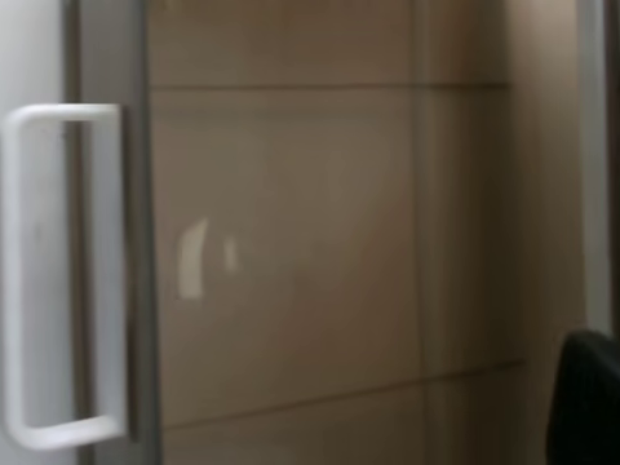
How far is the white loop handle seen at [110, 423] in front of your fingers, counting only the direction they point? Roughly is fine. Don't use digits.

nine centimetres

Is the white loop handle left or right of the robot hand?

left

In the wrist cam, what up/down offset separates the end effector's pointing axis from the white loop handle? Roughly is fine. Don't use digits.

down by nine centimetres

